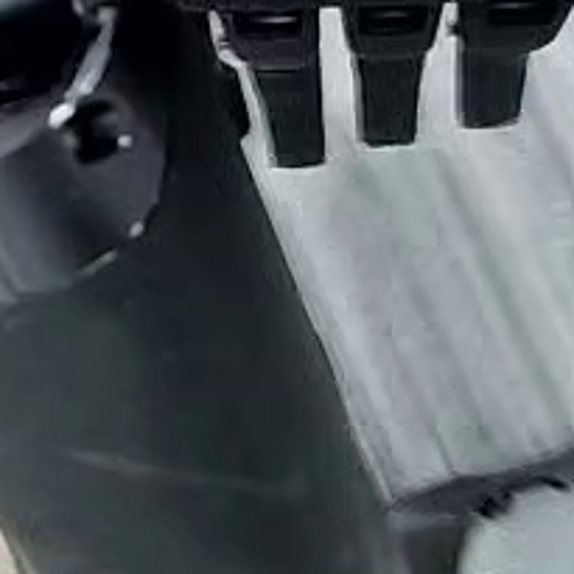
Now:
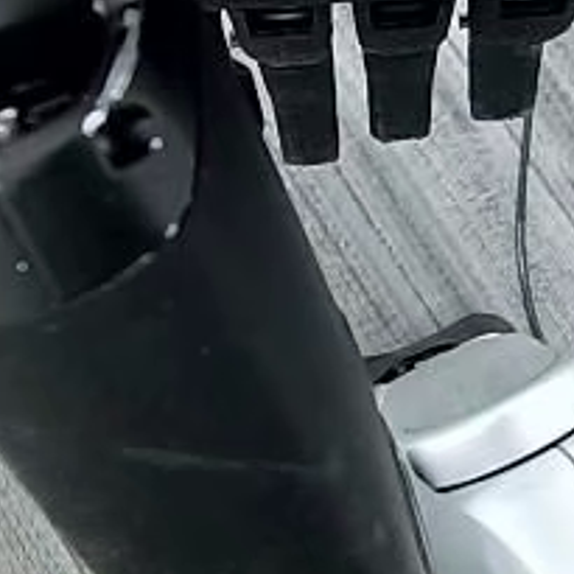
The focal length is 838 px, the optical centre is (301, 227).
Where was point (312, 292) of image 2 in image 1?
on the gripper
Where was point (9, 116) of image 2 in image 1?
on the gripper
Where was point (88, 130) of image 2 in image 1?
moved
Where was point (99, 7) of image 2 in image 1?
on the gripper
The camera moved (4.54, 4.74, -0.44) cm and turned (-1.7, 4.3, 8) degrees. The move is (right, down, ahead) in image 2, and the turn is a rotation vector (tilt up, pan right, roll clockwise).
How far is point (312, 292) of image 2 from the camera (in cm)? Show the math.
Same point in image 1: it moves with the camera, so can't triangulate
Depth by eye: about 8.1 cm
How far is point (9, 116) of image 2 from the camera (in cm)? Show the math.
Same point in image 1: it moves with the camera, so can't triangulate
Depth by eye: about 6.6 cm
